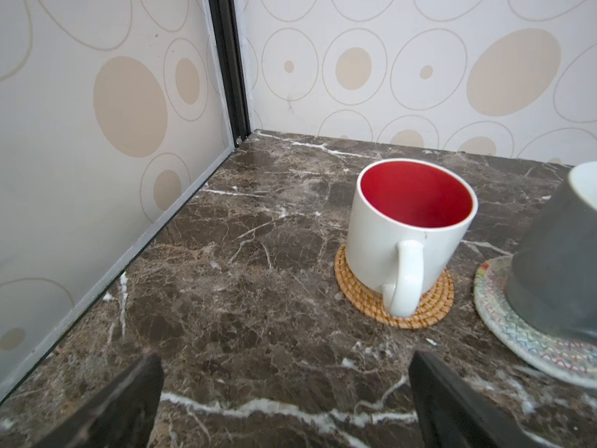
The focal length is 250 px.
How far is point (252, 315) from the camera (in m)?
0.22
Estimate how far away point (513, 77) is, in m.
0.36
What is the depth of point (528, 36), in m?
0.34
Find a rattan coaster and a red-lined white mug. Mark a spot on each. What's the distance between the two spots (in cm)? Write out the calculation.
Rattan coaster: at (435, 302), depth: about 21.5 cm
Red-lined white mug: at (413, 212), depth: about 23.6 cm
Difference across the image: about 7.4 cm
Depth difference = 23.6 - 21.5 = 2.1 cm
Total distance = sqrt(difference across the image^2 + depth difference^2) = sqrt(7.4^2 + 2.1^2) = 7.7 cm
